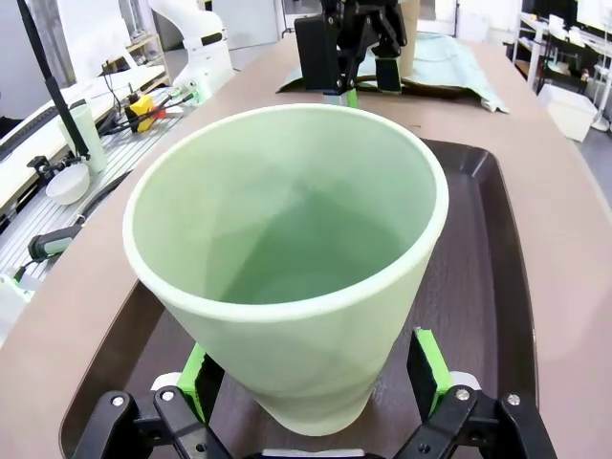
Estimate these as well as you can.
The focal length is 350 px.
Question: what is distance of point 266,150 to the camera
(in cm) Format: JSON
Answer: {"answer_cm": 12.0}

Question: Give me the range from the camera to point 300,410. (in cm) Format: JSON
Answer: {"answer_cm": 11.8}

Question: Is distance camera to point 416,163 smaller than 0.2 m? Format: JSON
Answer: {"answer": true}

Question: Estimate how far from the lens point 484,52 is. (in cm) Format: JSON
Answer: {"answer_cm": 70.8}

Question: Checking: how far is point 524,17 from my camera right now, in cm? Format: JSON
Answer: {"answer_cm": 215.9}

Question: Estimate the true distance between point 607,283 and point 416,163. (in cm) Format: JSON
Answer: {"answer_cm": 28.6}

